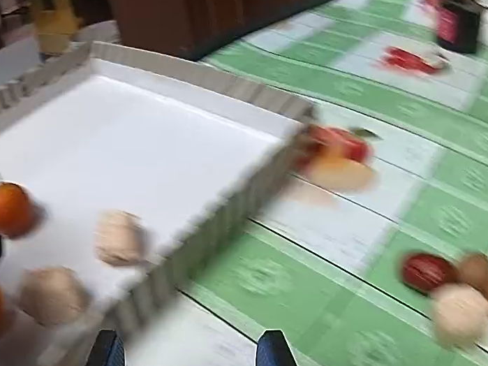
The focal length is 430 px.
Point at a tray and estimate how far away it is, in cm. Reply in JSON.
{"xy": [177, 144], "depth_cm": 29.3}
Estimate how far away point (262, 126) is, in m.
0.289
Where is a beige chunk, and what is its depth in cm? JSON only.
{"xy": [53, 295], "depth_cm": 19.5}
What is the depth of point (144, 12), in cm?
147.9
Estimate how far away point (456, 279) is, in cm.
17.5
